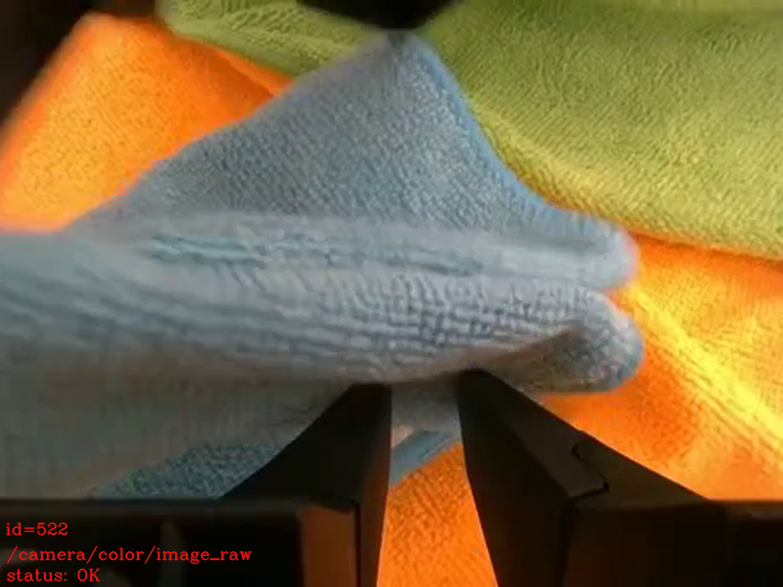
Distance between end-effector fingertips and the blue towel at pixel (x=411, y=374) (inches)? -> Roughly 0.6 inches
